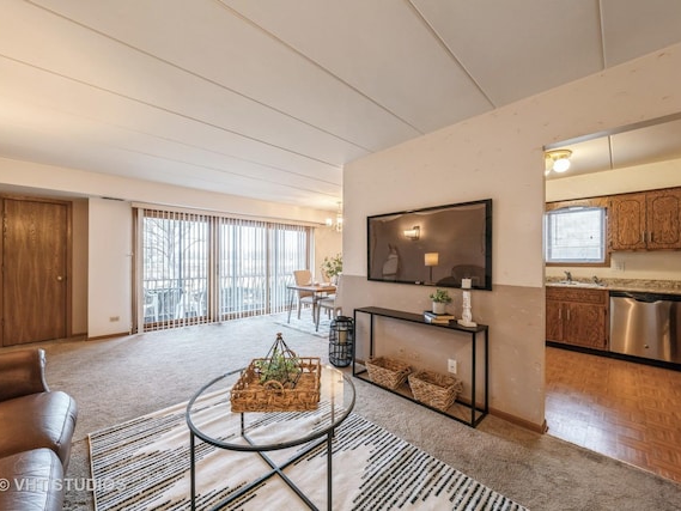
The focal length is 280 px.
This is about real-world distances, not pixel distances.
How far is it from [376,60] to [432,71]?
389mm

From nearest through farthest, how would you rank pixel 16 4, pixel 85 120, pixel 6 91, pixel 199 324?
1. pixel 16 4
2. pixel 6 91
3. pixel 85 120
4. pixel 199 324

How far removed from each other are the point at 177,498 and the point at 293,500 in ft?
2.02

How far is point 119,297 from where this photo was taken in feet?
14.8

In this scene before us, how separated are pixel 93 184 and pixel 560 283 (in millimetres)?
6912

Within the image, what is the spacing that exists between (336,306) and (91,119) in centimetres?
319

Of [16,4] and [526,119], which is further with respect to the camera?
[526,119]

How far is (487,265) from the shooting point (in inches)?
91.2

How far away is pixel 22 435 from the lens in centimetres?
132

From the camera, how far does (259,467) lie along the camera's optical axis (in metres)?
1.71

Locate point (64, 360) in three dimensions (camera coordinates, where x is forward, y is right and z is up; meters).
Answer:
(3.41, -3.37, -1.28)

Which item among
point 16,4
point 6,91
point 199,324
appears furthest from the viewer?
point 199,324

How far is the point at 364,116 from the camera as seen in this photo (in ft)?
7.88

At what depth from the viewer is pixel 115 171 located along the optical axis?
4.00 metres

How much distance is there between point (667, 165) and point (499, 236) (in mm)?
3142

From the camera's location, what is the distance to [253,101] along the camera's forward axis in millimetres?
2169

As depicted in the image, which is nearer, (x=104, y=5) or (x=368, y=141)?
(x=104, y=5)

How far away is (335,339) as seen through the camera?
3.32 meters

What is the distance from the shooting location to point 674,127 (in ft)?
8.31

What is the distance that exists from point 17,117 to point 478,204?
4033 mm

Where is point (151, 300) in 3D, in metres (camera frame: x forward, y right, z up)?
(4.89, -3.30, -0.79)

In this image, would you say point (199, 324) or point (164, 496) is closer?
point (164, 496)

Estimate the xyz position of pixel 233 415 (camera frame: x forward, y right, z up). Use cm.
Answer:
(214, -81, -122)
